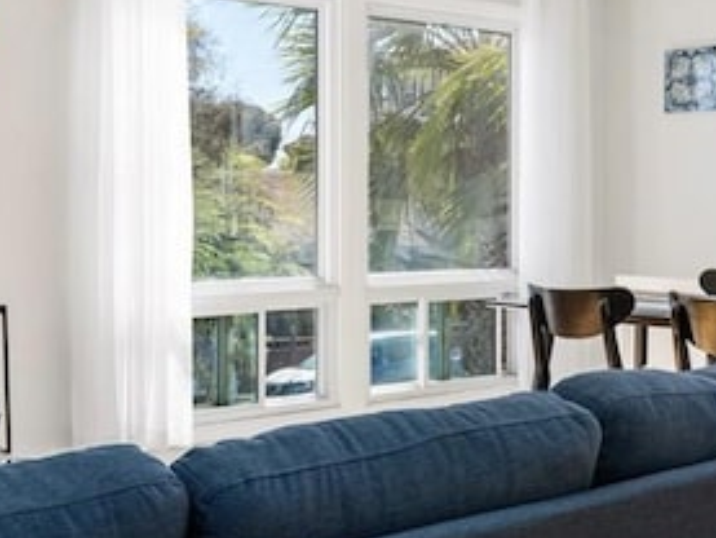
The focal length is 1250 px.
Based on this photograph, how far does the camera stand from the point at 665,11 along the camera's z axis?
5960 mm

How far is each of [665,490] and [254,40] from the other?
11.6 ft

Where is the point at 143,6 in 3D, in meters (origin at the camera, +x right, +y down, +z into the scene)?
(-0.77, -0.94, 4.40)

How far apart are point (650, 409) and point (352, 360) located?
3456 millimetres

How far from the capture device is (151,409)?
4461 mm

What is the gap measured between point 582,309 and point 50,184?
1915 millimetres

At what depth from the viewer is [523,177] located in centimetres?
588

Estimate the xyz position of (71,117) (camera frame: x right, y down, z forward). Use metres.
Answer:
(-1.02, -0.54, 4.36)

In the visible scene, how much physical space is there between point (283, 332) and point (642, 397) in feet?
10.9

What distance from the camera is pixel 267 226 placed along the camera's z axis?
5.14 meters

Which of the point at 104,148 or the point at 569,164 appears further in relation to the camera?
the point at 569,164

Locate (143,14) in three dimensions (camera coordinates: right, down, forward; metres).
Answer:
(-0.77, -0.91, 4.40)

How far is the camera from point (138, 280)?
4.41 meters

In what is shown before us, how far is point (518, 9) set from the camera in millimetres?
5879

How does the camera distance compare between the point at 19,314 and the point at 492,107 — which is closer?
the point at 19,314

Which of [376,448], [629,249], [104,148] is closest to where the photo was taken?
[376,448]

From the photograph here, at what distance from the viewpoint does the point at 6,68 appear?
4.27 metres

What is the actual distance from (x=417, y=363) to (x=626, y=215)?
135cm

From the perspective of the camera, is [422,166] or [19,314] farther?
[422,166]

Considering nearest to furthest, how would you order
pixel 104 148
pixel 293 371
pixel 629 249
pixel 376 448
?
pixel 376 448 → pixel 104 148 → pixel 293 371 → pixel 629 249

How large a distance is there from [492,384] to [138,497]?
4660 mm

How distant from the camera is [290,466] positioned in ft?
5.05

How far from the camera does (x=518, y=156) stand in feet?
19.6
